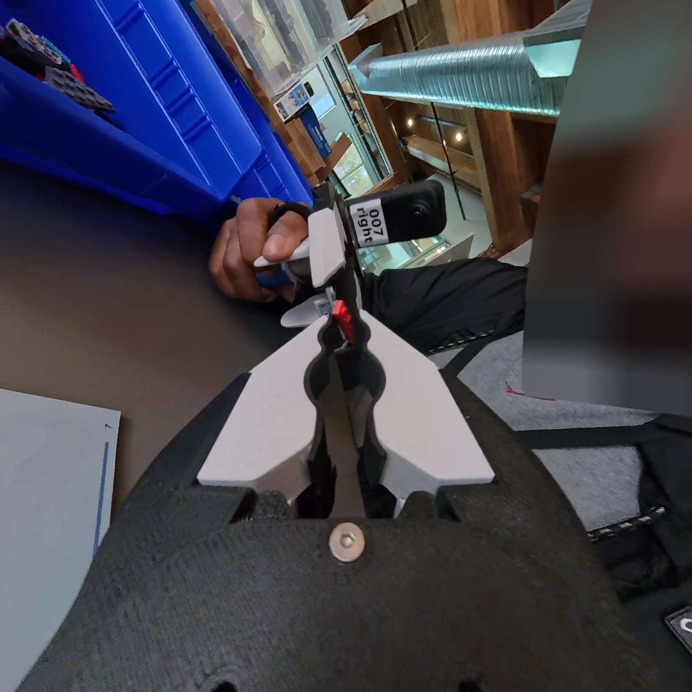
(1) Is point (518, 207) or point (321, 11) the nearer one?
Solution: point (321, 11)
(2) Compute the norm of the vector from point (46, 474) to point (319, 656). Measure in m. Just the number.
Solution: 0.113
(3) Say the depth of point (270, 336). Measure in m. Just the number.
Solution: 0.315
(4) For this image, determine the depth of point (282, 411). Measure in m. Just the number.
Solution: 0.081
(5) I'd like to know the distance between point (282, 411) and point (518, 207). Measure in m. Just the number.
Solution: 4.933
